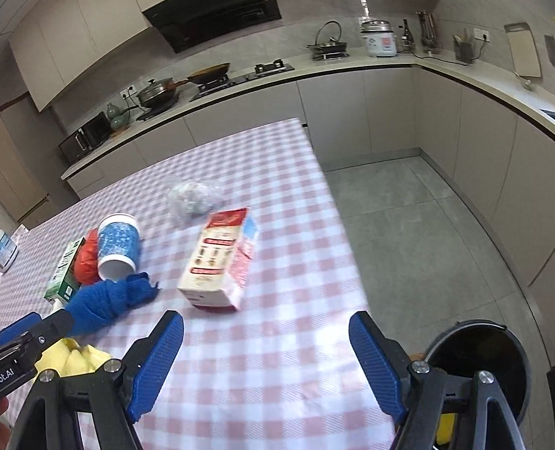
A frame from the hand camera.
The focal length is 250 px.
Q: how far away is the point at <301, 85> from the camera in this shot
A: around 144.2 cm
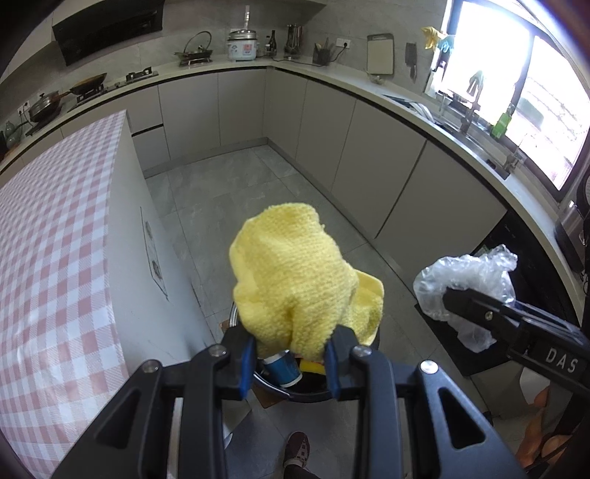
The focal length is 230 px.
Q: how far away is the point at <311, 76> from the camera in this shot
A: around 110.4 cm
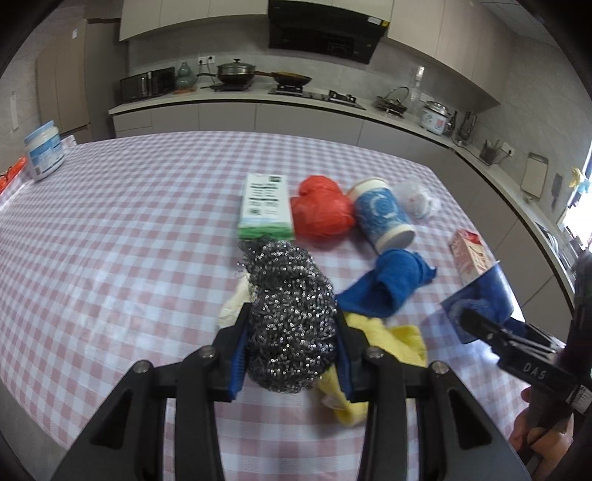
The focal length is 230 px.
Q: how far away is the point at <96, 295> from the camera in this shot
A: around 17.8 cm
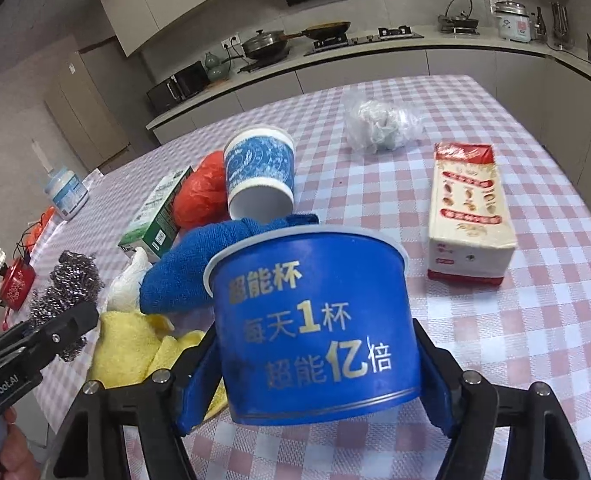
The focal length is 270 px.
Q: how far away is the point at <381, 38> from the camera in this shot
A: around 119.6 cm
